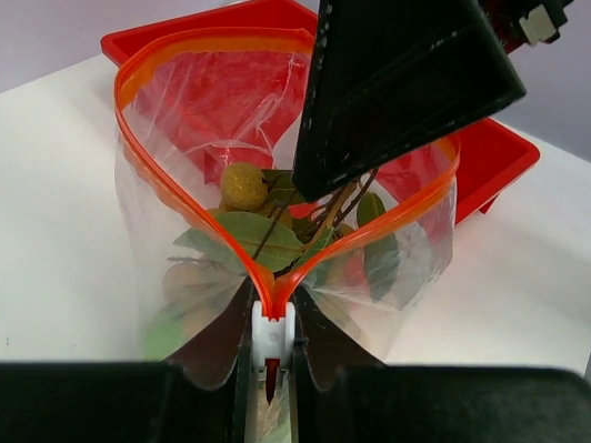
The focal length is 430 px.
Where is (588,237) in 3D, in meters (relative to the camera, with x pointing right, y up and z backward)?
(0.334, -0.018, -0.500)

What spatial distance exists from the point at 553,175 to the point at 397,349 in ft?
1.179

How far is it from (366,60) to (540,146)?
579 mm

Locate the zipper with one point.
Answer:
[272, 295]

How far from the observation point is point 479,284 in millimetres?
432

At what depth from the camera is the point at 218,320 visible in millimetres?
104

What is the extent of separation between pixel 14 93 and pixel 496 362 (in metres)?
0.617

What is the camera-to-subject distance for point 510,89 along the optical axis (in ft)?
0.393

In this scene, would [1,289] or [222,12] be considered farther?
[222,12]

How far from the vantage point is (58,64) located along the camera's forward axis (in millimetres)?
573

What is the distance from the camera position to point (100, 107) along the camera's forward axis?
538 millimetres

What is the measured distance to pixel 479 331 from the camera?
395mm

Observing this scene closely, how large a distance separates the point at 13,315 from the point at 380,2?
36.5 centimetres

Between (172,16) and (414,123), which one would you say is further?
(172,16)

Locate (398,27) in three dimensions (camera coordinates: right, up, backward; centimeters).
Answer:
(2.9, 5.6, -12.7)

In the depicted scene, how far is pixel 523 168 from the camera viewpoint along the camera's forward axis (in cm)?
44.6

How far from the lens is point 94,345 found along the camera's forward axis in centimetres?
33.7

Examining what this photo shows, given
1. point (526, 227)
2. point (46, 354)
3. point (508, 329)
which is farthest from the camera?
point (526, 227)
